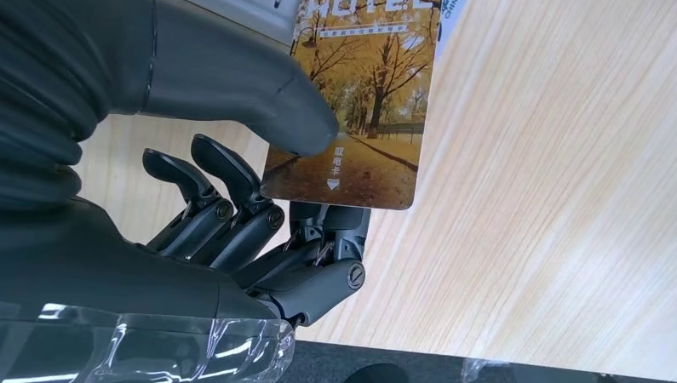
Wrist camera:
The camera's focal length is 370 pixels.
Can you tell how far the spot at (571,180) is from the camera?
24.4 cm
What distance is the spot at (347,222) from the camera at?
12.6 cm
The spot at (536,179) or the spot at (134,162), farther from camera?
The spot at (536,179)
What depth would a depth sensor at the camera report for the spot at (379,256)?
23.6 cm
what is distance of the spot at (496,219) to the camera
24.5 cm
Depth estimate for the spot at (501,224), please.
24.7 cm
